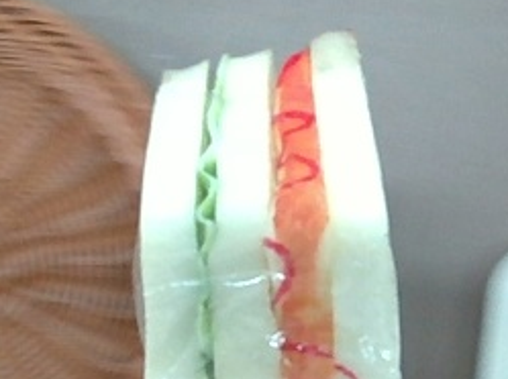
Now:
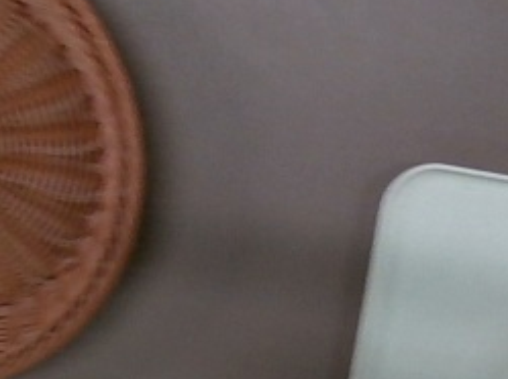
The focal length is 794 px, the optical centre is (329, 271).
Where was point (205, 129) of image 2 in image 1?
hidden
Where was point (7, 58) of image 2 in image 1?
[38, 155]
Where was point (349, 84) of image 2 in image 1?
[445, 155]
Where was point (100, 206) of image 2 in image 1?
hidden
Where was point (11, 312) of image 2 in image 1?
out of view
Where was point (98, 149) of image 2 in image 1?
hidden
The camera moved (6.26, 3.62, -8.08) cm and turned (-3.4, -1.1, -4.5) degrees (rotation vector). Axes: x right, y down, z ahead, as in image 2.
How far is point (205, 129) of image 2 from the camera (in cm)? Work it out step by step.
In image 1: hidden, so can't triangulate
Depth by eye ≈ 50.8 cm
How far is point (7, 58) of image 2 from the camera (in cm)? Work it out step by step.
In image 1: (38, 155)
Lens distortion: small
With the camera's turn undone = (38, 155) rotated by (3.4, 1.1, 4.5) degrees = (64, 85)
Disparity in x = 64 − 7 = 57 px
Pixels from centre = 64 − 329 = -265 px
Depth = (focal length × move right − pixels from centre × move ahead) / disparity = (794 × 6.26 − (-265) × (-8.08)) / 57 = (4970.44 − 2141.2) / 57 = 2829.24 / 57 = 49.6 cm
